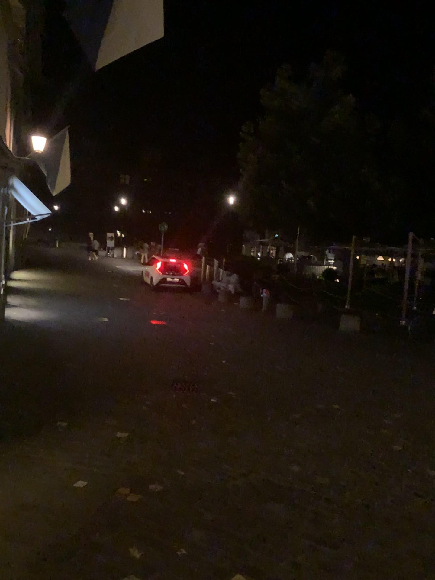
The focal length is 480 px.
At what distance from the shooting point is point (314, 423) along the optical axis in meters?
4.89

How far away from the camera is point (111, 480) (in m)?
3.39

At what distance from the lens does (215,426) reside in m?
4.68

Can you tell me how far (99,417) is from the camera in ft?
15.3

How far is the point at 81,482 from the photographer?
332 cm

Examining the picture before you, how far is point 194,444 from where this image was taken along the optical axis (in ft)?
13.7

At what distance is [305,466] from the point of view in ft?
12.7

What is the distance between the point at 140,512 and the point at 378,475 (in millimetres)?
1915

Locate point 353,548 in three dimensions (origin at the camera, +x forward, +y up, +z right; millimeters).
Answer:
(2791, -1528, 790)

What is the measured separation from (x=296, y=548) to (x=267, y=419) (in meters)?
2.22

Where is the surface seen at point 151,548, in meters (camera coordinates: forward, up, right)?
(2.62, -1.43, -0.35)

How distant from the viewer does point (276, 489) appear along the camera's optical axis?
343cm

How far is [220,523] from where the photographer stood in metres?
2.93

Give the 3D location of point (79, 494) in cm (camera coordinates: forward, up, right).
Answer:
(316, -137, -90)
